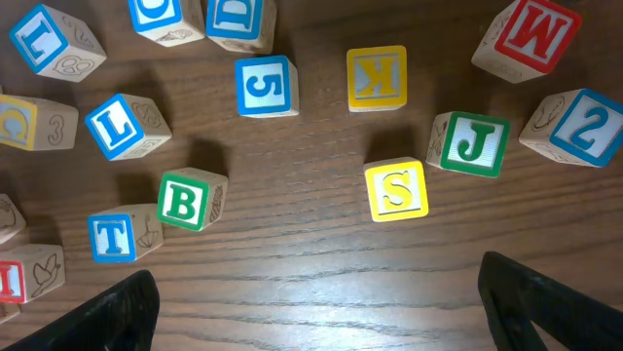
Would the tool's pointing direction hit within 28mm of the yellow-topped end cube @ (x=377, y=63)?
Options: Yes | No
No
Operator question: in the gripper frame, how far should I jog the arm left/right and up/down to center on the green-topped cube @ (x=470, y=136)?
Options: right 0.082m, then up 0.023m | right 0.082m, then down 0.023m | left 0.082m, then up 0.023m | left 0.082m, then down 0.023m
right 0.082m, then up 0.023m
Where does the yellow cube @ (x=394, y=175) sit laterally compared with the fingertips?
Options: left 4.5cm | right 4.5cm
right 4.5cm
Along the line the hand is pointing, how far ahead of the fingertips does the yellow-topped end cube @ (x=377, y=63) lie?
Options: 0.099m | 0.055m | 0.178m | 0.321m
0.099m
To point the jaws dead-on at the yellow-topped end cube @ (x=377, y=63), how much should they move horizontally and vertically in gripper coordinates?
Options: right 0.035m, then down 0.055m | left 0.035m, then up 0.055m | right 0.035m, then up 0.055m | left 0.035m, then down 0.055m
right 0.035m, then up 0.055m
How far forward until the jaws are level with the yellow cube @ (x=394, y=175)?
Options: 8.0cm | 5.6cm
8.0cm
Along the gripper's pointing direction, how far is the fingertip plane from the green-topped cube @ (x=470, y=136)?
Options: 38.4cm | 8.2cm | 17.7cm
8.2cm
